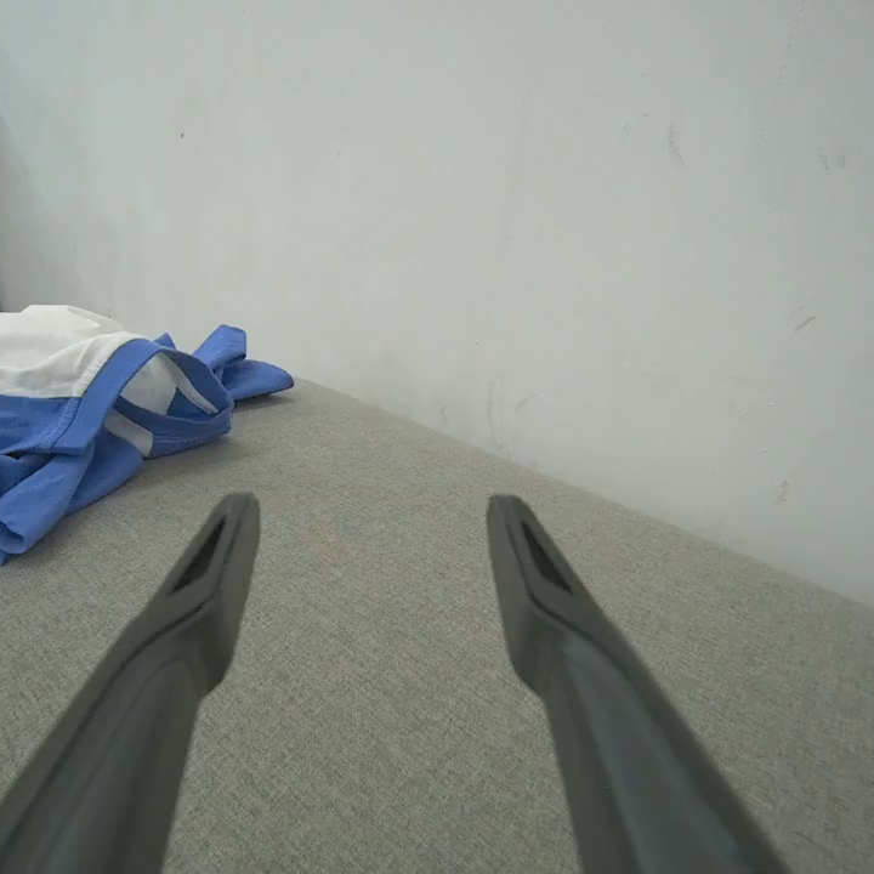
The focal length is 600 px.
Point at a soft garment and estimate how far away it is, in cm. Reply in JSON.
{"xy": [46, 398], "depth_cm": 35.4}
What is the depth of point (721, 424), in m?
0.461
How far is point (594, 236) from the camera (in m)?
0.484
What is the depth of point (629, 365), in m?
0.497
